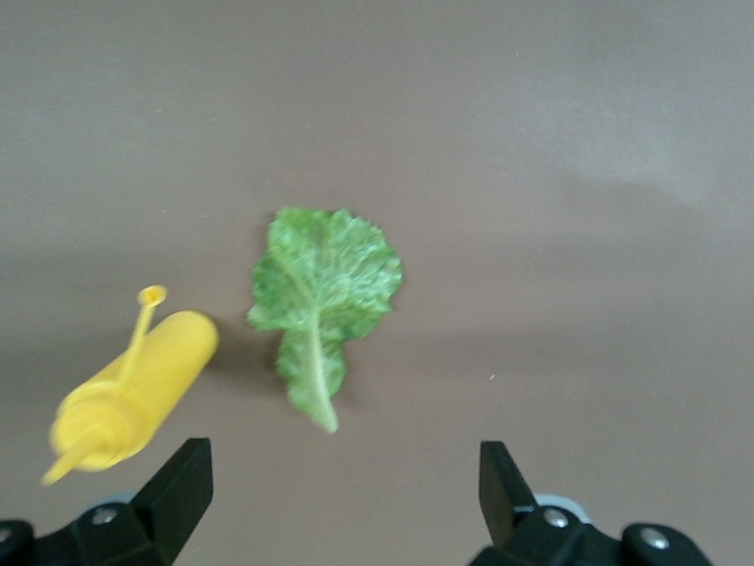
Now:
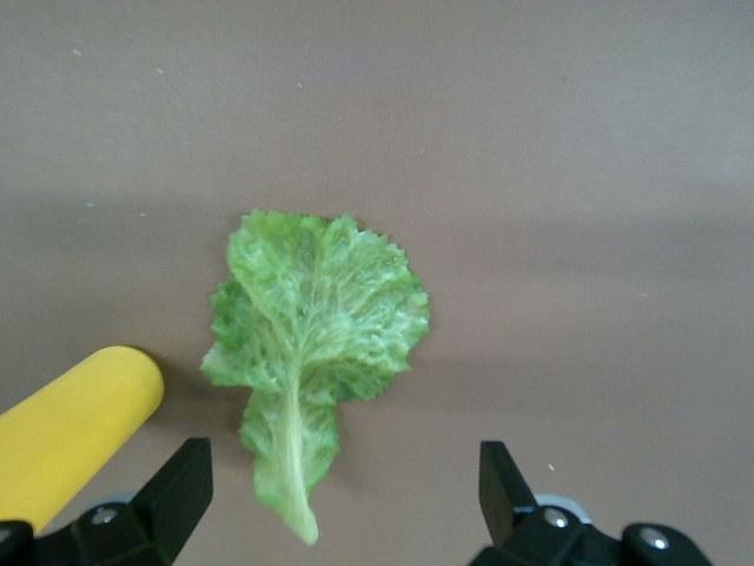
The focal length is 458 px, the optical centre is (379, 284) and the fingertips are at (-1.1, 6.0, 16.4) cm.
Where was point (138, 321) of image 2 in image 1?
[199, 292]
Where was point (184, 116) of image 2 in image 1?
[232, 149]
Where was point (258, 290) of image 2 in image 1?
[288, 260]
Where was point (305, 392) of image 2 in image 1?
[322, 330]
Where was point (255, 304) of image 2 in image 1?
[285, 271]
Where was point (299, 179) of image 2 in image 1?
[310, 187]
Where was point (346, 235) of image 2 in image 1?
[344, 221]
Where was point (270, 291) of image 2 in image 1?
[296, 261]
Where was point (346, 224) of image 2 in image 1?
[344, 214]
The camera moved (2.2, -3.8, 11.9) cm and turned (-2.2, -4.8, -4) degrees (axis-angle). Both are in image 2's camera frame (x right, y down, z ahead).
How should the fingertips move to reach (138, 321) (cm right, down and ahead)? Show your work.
In image 1: (199, 292)
Lens distortion: small
Corrected for the turn = (199, 292) rotated by (2.2, 4.8, 4) degrees = (242, 264)
Parallax in x = 242 - 138 = 104 px
Pixels from centre = 242 - 379 = -137 px
Depth = (focal length * move right - pixels from centre * move ahead) / parallax = (458 * 2.2 - (-137) * 11.9) / 104 = (1007.6 - (-1630.3)) / 104 = 2637.9 / 104 = 25.4 cm
Right of the camera = (x - centre x) * depth / focal length = (138 - 379) * 25.4 / 458 = -13.4 cm
Down from the camera = (y - centre y) * depth / focal length = (321 - 284) * 25.4 / 458 = 2.1 cm
From the fingertips = (right, down, depth) - fingertips = (-13.4, 2.1, 25.4) - (-1.1, 6.0, 16.4) = (-12.3, -3.9, 9.0) cm
If I closed now, would that point be between the fingertips? no
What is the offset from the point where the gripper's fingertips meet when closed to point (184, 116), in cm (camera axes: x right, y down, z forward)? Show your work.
In image 1: (232, 149)
Lens distortion: small
Corrected for the turn = (232, 149) rotated by (2.2, 4.8, 4) degrees = (282, 124)
Parallax in x = 282 - 184 = 98 px
Pixels from centre = 282 - 379 = -97 px
Depth = (focal length * move right - pixels from centre * move ahead) / parallax = (458 * 2.2 - (-97) * 11.9) / 98 = (1007.6 - (-1154.3)) / 98 = 2161.9 / 98 = 22.1 cm
Right of the camera ~ -9.5 cm
Down from the camera ~ -8.2 cm
From the fingertips = (right, down, depth) - fingertips = (-9.5, -8.2, 22.1) - (-1.1, 6.0, 16.4) = (-8.4, -14.2, 5.7) cm
If I closed now, would that point be between the fingertips? no
